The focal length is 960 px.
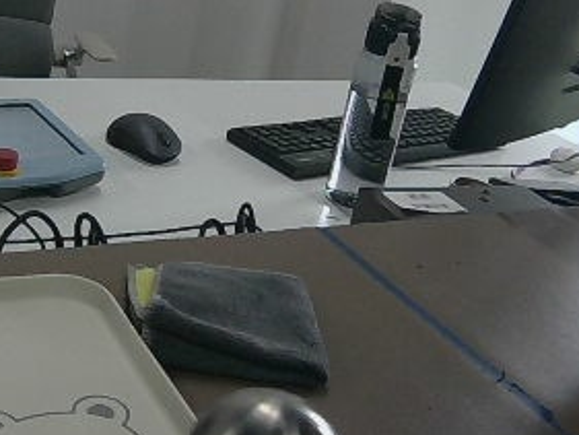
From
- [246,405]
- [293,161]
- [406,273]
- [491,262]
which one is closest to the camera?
[246,405]

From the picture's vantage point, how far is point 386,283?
0.757 m

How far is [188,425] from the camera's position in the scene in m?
0.518

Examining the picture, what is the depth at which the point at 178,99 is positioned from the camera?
142.9 centimetres

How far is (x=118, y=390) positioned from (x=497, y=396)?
0.250m

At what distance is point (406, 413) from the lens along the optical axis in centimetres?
59.6

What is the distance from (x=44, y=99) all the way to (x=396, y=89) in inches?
19.76

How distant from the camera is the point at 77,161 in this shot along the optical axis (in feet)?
3.517

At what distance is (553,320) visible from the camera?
0.758m

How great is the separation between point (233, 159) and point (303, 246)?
0.475 m

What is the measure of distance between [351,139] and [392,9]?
0.522ft

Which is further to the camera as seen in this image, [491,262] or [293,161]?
[293,161]

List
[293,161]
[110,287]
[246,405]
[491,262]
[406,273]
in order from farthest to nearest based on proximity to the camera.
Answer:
[293,161], [491,262], [406,273], [110,287], [246,405]

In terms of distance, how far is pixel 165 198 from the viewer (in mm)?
1089

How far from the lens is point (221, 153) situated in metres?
1.261

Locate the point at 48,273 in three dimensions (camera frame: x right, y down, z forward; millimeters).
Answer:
(-167, 39, 655)

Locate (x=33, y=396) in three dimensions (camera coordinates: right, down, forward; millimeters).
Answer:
(-142, 100, 524)

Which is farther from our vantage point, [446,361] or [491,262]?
[491,262]

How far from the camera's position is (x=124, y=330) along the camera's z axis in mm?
595

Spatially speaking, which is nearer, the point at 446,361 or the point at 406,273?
the point at 446,361

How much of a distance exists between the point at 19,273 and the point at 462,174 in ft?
2.623

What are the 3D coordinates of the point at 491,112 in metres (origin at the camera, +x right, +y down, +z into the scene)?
(0.203, -0.107, 0.991)

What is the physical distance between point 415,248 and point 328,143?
515 millimetres
